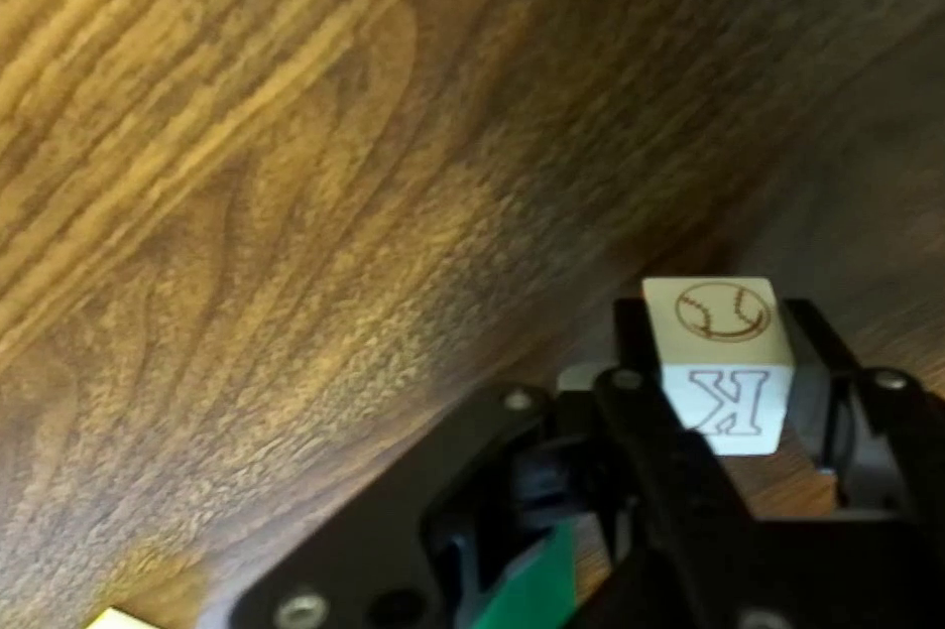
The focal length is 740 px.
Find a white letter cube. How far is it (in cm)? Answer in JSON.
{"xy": [723, 361], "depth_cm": 15.1}
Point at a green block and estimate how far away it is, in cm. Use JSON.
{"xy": [541, 583], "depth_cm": 20.4}
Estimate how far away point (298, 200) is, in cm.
17.5
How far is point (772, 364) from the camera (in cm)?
15.0
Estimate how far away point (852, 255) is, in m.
0.189
